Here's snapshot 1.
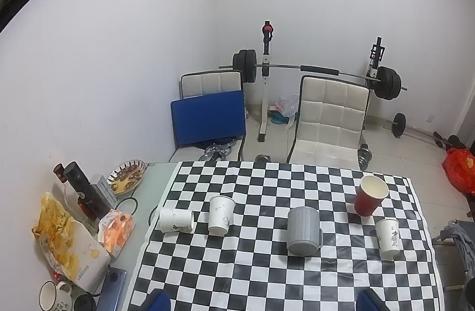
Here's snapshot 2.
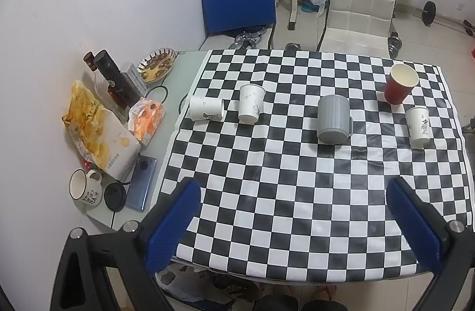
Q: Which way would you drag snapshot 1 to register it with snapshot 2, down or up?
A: up
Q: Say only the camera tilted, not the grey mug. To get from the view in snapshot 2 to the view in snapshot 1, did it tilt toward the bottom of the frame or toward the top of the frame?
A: toward the top of the frame
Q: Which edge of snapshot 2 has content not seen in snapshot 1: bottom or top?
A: bottom
